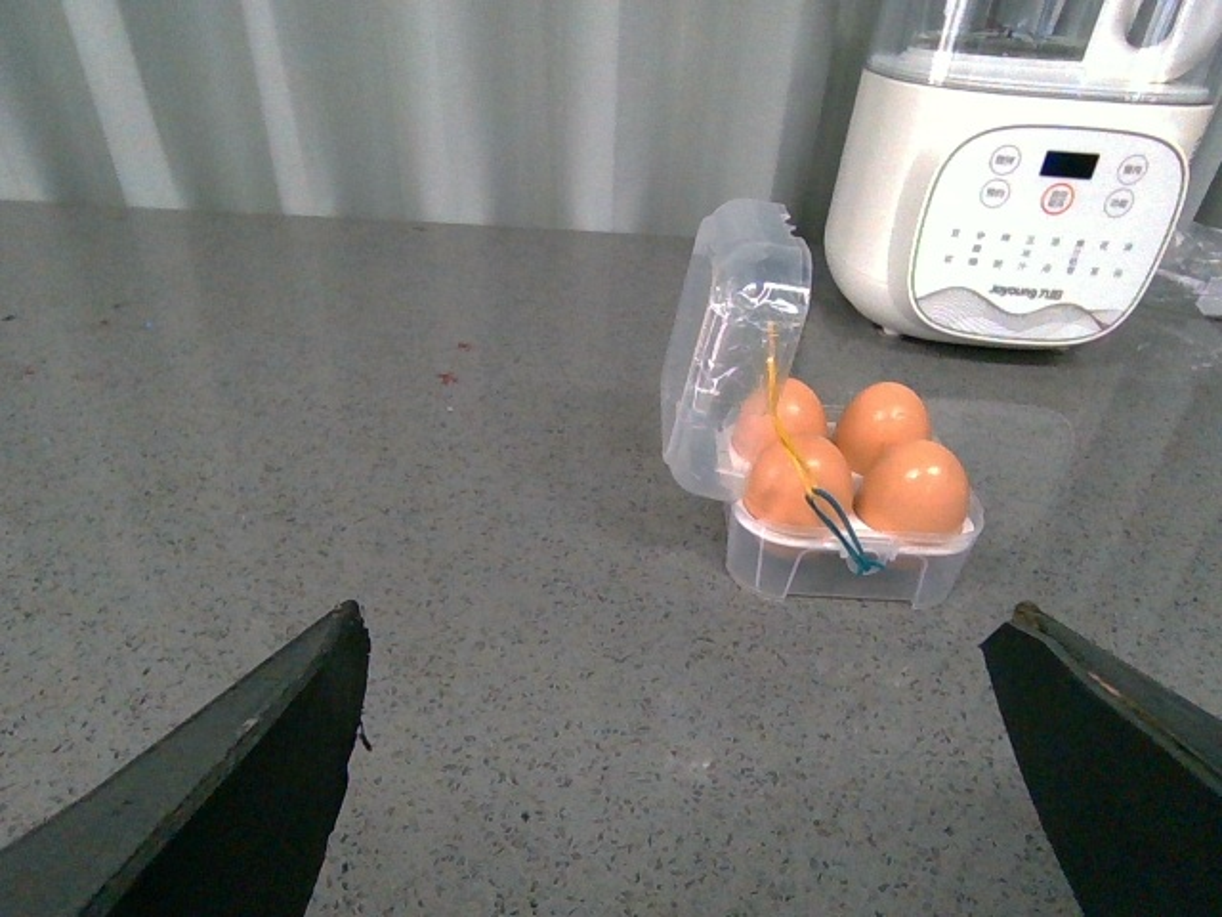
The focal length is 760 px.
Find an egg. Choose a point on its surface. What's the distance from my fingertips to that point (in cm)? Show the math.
Where the fingertips would meet: pixel (676, 630), depth ~ 10.2 cm
Egg: pixel (913, 491), depth ~ 29.0 cm
Ahead = object depth - fingertip depth = 29.0 - 10.2 = 18.8 cm
Right of the fingertips ~ 10.7 cm
Down from the fingertips ~ -1.3 cm
Total distance = sqrt(ahead**2 + right**2 + down**2) = sqrt(18.8**2 + 10.7**2 + (-1.3)**2) = 21.7 cm
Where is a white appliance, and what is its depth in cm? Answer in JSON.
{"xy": [1024, 134], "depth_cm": 44.1}
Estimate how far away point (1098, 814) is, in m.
0.082
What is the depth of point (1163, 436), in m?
0.456
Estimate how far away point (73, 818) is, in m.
0.063
